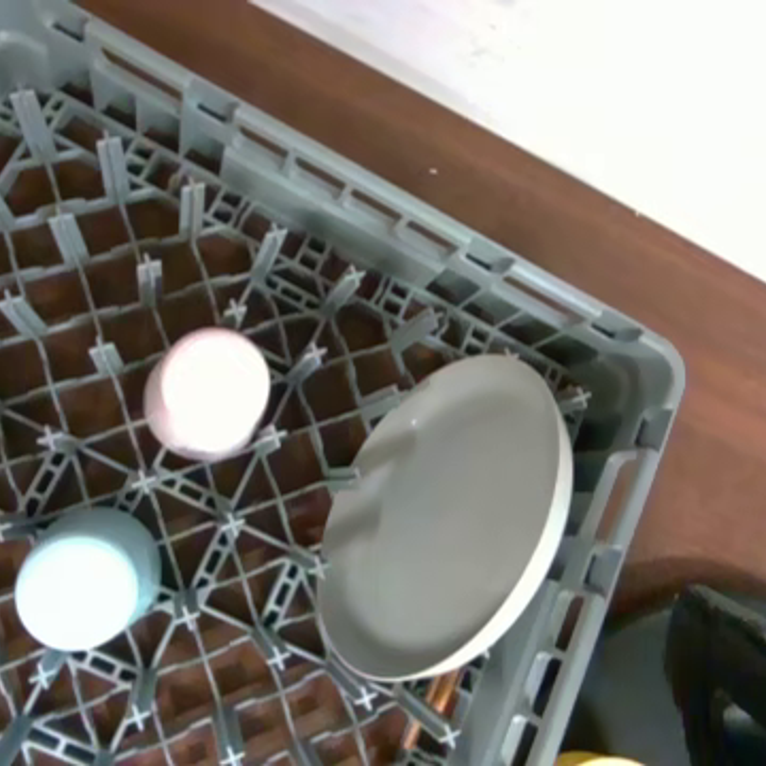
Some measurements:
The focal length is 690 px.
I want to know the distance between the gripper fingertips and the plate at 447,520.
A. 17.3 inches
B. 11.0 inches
B. 11.0 inches
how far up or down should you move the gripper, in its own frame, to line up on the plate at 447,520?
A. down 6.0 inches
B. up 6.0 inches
A. down 6.0 inches
